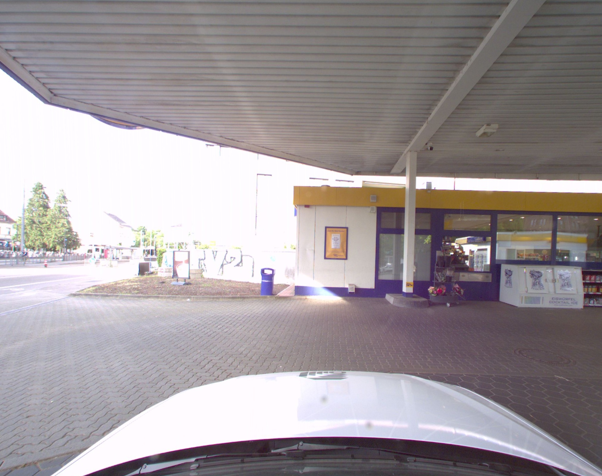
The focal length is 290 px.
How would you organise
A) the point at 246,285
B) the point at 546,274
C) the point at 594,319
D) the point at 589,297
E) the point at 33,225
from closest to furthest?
the point at 594,319 → the point at 546,274 → the point at 589,297 → the point at 246,285 → the point at 33,225

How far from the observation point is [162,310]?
26.8ft

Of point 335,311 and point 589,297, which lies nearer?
point 335,311

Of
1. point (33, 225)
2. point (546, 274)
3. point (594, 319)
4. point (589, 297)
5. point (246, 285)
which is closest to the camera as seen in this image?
point (594, 319)

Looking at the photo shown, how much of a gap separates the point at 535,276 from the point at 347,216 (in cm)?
572

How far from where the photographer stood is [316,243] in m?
9.36

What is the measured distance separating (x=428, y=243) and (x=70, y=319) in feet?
33.4

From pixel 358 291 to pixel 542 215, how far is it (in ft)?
22.3

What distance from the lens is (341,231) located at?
930cm

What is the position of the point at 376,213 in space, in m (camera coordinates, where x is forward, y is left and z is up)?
(9.28, -2.49, 0.78)

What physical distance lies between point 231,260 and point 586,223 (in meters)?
16.7

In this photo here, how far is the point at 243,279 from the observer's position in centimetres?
1636

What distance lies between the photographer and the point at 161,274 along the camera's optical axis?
19677mm

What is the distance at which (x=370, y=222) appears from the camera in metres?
9.27

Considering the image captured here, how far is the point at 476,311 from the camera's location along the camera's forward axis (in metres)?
7.04

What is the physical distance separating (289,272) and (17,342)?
32.5 ft

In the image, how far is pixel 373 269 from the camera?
9157 mm

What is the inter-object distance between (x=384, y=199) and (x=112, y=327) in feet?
26.3

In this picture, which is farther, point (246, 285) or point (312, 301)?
point (246, 285)

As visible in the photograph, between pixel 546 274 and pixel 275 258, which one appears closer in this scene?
pixel 546 274

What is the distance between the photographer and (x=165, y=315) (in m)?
7.47

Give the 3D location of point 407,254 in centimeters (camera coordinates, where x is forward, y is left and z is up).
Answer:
(816, -314, -48)

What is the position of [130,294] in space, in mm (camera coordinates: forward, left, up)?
(10626, 6097, -2040)
